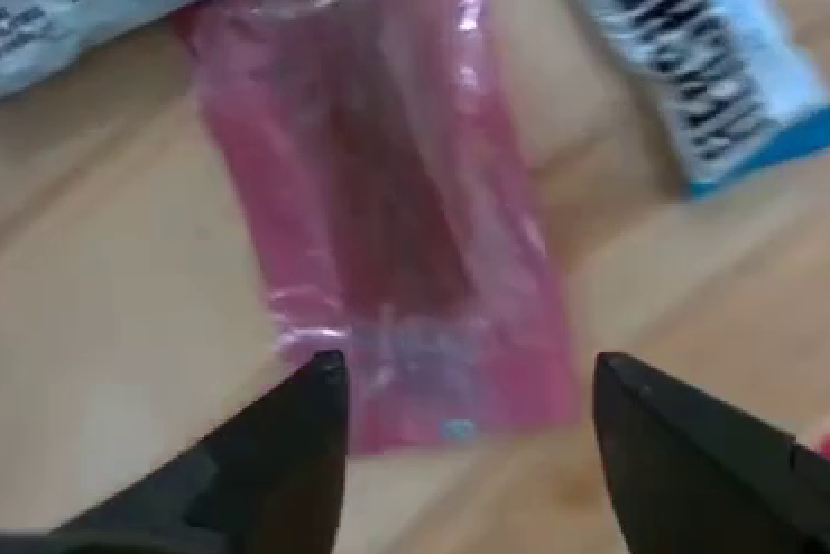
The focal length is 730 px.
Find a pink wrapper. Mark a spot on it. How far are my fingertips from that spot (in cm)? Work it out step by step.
Where the fingertips would meet: pixel (475, 383), depth ~ 11.0 cm
Pink wrapper: pixel (348, 84), depth ~ 13.9 cm
Forward = object depth - fingertip depth = 13.9 - 11.0 = 2.9 cm
Right of the fingertips ~ -2.1 cm
Down from the fingertips ~ -5.2 cm
Distance = sqrt(forward**2 + right**2 + down**2) = sqrt(2.9**2 + (-2.1)**2 + (-5.2)**2) = 6.3 cm
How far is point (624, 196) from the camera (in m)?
0.148
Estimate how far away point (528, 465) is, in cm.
16.1
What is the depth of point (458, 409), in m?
0.156
